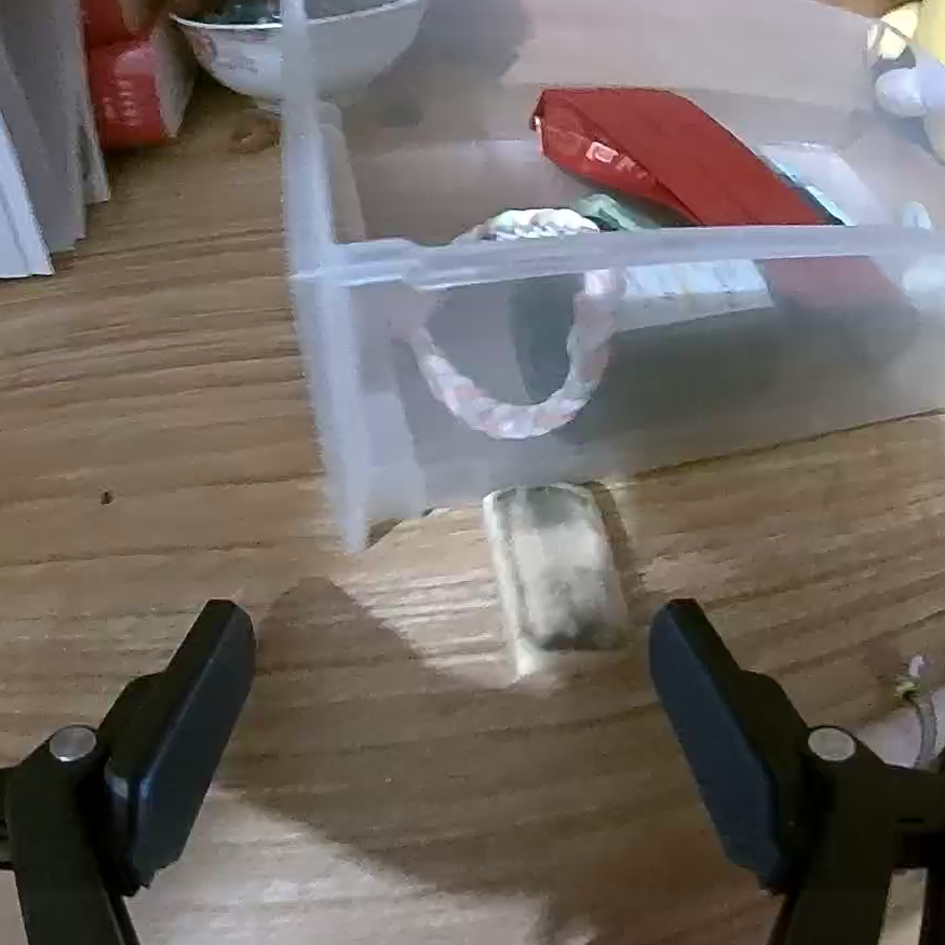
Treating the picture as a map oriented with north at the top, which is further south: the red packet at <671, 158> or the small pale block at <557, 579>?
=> The small pale block
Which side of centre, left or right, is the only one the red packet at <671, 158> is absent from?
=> Left
